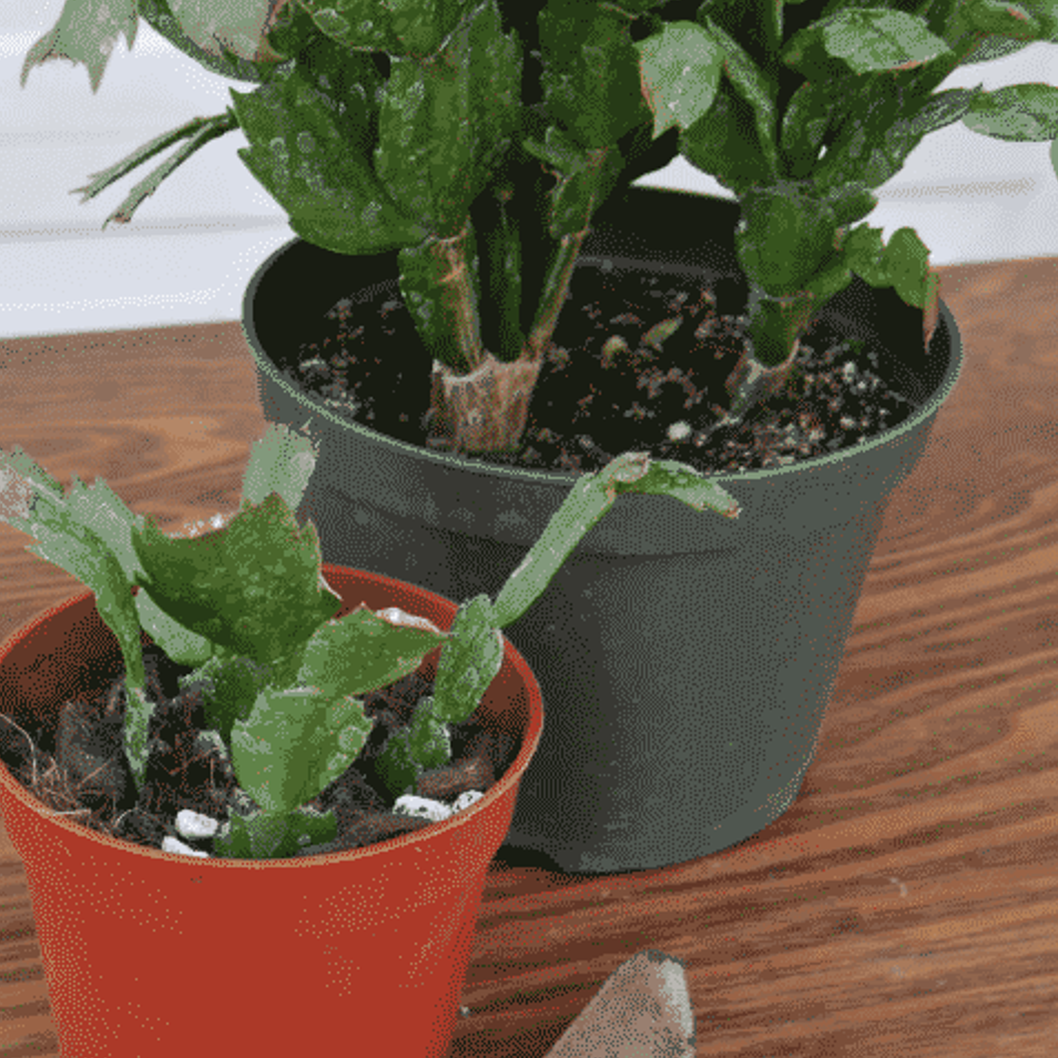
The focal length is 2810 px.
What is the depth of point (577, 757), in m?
0.577
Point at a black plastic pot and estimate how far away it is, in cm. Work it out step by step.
Position in the image: (644, 588)
Endpoints: (289, 247), (815, 750)
Apparent span = sqrt((815 - 289)^2 + (750 - 247)^2) = 728 px
True span ≈ 14.8 cm
Depth = focal length * true span / apparent span = 2810 * 14.8 / 728 = 57.1 cm
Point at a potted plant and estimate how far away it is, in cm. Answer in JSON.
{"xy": [258, 815], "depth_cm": 48.1}
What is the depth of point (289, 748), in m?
0.462
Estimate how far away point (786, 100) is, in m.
0.547
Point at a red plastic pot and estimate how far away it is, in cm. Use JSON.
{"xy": [249, 952], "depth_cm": 48.2}
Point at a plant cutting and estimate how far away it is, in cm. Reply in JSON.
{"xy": [285, 637], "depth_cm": 49.2}
